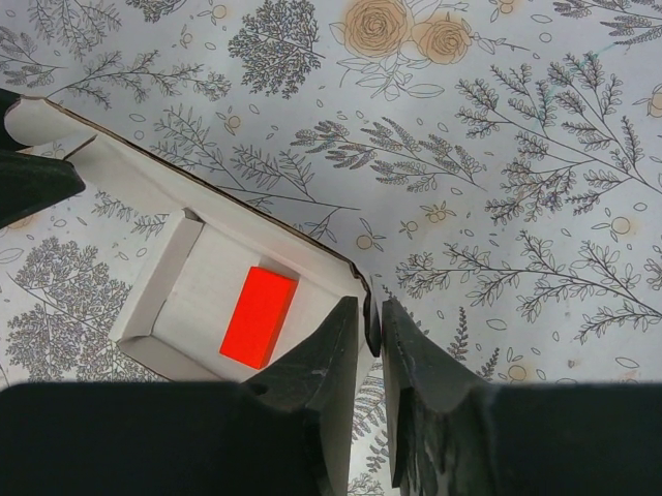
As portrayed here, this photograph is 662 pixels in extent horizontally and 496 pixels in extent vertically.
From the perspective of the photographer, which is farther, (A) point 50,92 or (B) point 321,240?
(A) point 50,92

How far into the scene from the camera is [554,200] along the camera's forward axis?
227 mm

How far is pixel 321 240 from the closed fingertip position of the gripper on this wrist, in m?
0.109

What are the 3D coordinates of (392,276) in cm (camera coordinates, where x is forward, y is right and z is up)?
(24.3, 3.4, -1.6)

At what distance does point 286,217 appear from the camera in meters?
0.259

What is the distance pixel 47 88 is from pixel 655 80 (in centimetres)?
36.5

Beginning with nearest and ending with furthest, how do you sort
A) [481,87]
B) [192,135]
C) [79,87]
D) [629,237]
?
[629,237] → [481,87] → [192,135] → [79,87]

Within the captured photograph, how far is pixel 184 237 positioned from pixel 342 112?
4.62 inches

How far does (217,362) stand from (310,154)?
0.130 metres

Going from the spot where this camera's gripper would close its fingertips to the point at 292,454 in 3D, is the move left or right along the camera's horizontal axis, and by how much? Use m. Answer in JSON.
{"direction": "left", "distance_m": 0.017}

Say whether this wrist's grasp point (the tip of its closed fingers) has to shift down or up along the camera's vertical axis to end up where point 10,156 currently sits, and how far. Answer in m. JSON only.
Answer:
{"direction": "up", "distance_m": 0.049}

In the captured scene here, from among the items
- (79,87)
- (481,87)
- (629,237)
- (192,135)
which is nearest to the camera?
(629,237)

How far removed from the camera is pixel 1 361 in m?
0.293

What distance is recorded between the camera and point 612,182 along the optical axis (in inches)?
8.71

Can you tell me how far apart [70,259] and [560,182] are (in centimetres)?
29.1

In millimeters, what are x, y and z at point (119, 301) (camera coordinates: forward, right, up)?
(280, -127, -32)

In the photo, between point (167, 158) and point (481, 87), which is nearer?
point (481, 87)

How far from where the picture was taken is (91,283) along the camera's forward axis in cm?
28.4

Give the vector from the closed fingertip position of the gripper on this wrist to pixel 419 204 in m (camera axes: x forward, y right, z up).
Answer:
(0.095, 0.036, 0.044)

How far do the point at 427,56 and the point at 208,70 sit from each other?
0.133m

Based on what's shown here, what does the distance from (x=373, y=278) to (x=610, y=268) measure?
0.124m

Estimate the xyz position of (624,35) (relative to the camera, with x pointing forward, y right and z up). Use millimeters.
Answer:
(227, 158, 115)

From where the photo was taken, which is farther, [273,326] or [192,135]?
[192,135]

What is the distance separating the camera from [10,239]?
0.300 meters

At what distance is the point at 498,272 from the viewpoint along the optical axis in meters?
0.230

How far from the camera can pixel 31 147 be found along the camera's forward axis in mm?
177

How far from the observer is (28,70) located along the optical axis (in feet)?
1.018
